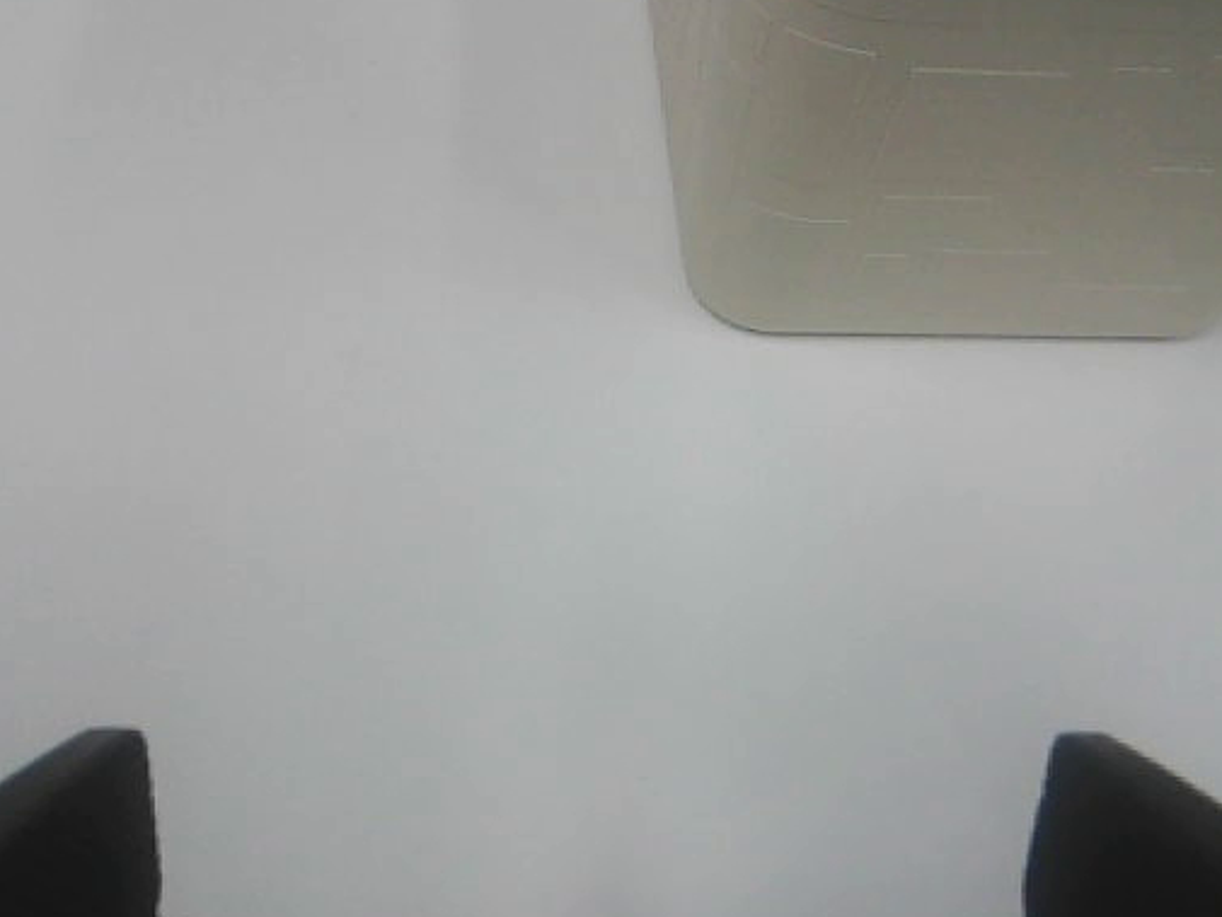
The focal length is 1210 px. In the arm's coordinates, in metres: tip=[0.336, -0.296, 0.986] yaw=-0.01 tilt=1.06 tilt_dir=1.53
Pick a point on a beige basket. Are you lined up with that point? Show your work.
Beige basket: at (983, 160)
Where the gripper would land, going straight down: below the picture
Error right in the picture ≈ 0.113 m
Error up in the picture ≈ 0.226 m
Picture right, in the arm's axes = (cos(yaw), sin(yaw)) = (cos(-0.01), sin(-0.01)) = (1.000, -0.010)
Picture up, in the arm's axes = (-sin(yaw), cos(yaw)) = (0.010, 1.000)
Move = error right × picture right + error up × picture up = 0.113 × (1.000, -0.010) + 0.226 × (0.010, 1.000) = (0.115, 0.225) m
New position = tip + move = (0.336, -0.296) + (0.115, 0.225) = (0.451, -0.071) m
Length of the move = √(0.115² + 0.225²) = 0.253 m
Lined up (within 0.02 m)? 0.253 ≥ 0.02, so no
